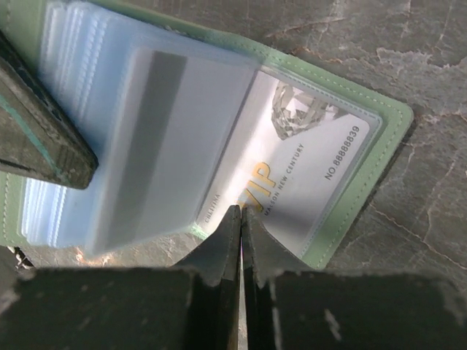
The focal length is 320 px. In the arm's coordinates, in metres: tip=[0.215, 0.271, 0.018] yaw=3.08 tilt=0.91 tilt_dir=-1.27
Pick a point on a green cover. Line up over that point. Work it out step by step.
Green cover: at (20, 14)
Spot straight below the gripper: (251, 207)
Error right in the picture ≈ -0.027 m
Error up in the picture ≈ 0.063 m
Picture right, in the arm's axes = (cos(yaw), sin(yaw)) = (cos(3.08), sin(3.08)) = (-0.998, 0.062)
Picture up, in the arm's axes = (-sin(yaw), cos(yaw)) = (-0.062, -0.998)
Move = error right * picture right + error up * picture up = -0.027 * (-0.998, 0.062) + 0.063 * (-0.062, -0.998) = (0.023, -0.065) m
New position = tip + move = (0.215, 0.271) + (0.023, -0.065) = (0.238, 0.206) m
Distance to move = sqrt(0.023^2 + (-0.065)^2) = 0.069 m
Lined up already (within 0.02 m)? 0.069 >= 0.02, so no
